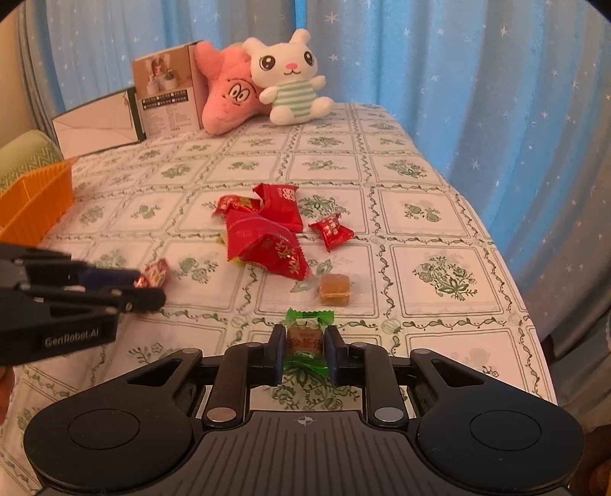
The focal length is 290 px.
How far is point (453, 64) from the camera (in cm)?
48.8
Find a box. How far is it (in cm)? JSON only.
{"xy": [165, 95], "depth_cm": 43.8}
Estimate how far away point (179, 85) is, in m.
0.427
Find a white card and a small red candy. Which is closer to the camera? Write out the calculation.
White card: at (96, 124), depth ≈ 44.7 cm
Small red candy: at (330, 230), depth ≈ 22.8 cm
Compare the depths: 22.8 < 44.7
Closer to the camera: small red candy
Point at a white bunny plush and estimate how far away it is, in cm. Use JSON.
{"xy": [291, 77], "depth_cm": 40.4}
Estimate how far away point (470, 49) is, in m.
0.442
